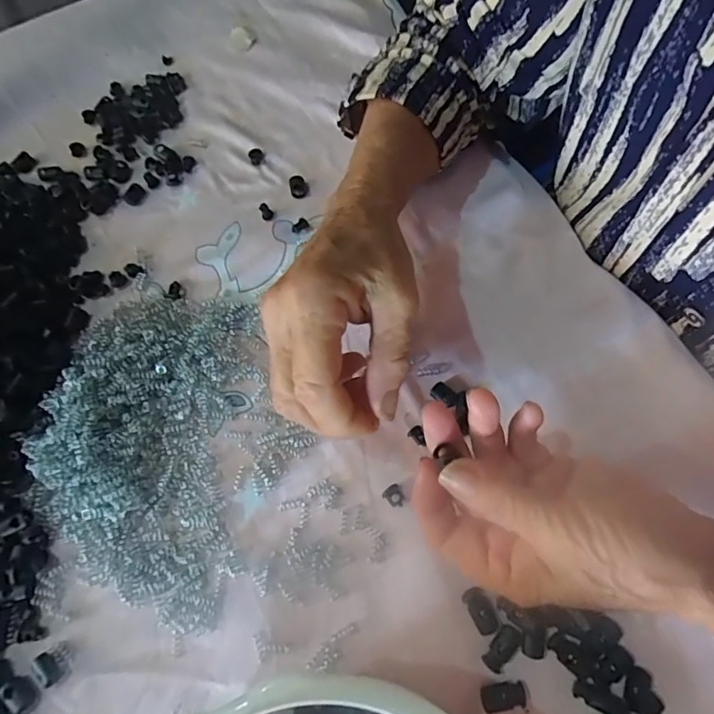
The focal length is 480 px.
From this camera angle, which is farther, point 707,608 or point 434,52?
point 434,52

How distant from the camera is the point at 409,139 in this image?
26.9 centimetres

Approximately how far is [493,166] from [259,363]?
21.3cm

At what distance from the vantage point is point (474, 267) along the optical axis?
0.307m

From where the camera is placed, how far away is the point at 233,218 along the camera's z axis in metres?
0.340

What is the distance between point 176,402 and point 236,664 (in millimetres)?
141

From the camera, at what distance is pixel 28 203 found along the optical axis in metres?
0.354

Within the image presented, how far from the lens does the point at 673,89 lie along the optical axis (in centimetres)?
20.8

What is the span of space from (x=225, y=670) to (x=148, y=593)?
0.057m

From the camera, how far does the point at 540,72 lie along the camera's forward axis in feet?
0.915

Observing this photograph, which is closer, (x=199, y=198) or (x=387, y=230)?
(x=387, y=230)

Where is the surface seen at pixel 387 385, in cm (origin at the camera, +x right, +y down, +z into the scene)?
(1.5, 1.2, 21.9)

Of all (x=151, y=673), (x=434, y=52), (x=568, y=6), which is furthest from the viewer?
(x=434, y=52)

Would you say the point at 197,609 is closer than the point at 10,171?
Yes

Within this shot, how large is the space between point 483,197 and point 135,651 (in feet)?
1.096

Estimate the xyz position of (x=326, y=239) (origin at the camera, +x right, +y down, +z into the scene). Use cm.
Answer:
(-1.3, -5.5, 22.0)

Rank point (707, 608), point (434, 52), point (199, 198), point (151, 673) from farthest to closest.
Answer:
point (199, 198) → point (434, 52) → point (151, 673) → point (707, 608)

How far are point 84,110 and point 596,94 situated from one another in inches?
14.50

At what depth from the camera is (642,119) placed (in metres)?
0.234

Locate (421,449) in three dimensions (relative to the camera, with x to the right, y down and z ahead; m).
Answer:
(0.038, 0.051, 0.275)

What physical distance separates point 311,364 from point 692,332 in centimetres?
21.9

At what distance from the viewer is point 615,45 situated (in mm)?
223

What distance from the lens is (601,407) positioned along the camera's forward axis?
26.5 cm
